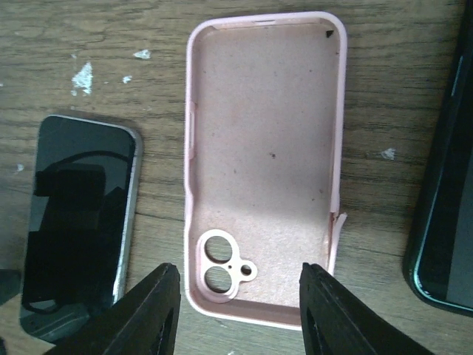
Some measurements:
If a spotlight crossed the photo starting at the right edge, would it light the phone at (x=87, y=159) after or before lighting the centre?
after
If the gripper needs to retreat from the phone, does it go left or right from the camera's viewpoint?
right
